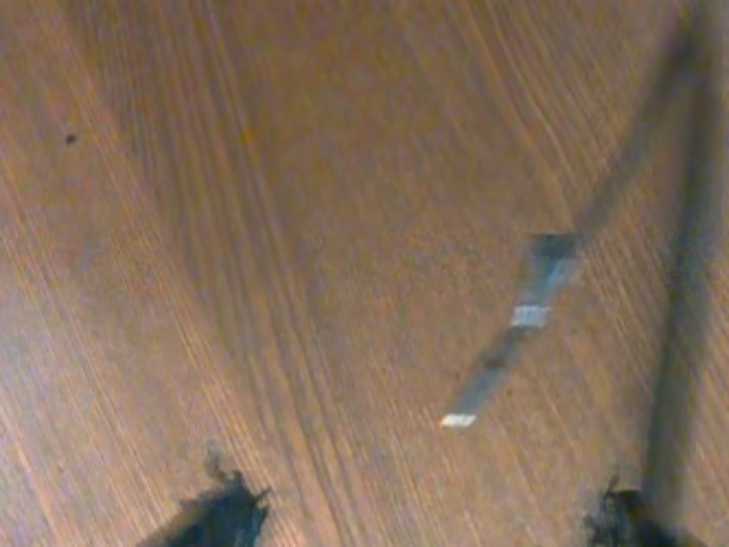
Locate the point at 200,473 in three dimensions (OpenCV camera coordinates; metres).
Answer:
(-0.073, 0.091, 0.332)

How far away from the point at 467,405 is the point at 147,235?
169 mm

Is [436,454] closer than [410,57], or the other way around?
[436,454]

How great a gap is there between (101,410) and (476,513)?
0.177m

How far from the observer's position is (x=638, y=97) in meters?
0.346

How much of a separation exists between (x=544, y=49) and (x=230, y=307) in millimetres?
199

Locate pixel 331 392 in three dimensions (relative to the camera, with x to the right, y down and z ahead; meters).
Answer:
(-0.014, 0.055, 0.333)

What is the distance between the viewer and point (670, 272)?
335mm

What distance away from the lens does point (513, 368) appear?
1.089 ft

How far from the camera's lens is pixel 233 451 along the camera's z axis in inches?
13.08

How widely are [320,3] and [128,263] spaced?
0.512ft

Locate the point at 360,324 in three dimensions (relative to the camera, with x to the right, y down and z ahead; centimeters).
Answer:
(-0.1, 2.4, 33.6)

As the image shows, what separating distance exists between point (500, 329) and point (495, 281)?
0.076 feet

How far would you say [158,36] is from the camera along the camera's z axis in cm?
35.5

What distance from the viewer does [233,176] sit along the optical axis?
346mm

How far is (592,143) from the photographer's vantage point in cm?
34.4

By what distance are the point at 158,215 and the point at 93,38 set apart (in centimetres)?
9.3

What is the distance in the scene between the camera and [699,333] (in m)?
0.331

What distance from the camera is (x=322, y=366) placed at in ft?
1.099
